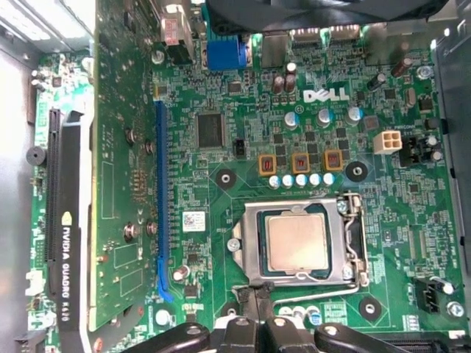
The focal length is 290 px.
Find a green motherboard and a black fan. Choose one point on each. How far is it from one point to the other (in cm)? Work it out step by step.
Green motherboard: at (228, 126), depth ≈ 17.2 cm
Black fan: at (231, 16), depth ≈ 11.3 cm
Offset across the image ≈ 3.3 cm
Depth offset = 17.2 − 11.3 = 5.9 cm
Total distance = √(offset across the image² + depth offset²) = √(3.3² + 5.9²) = 6.8 cm
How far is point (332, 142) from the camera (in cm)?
16.7
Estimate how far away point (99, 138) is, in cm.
10.4
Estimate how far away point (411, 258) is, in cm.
15.7
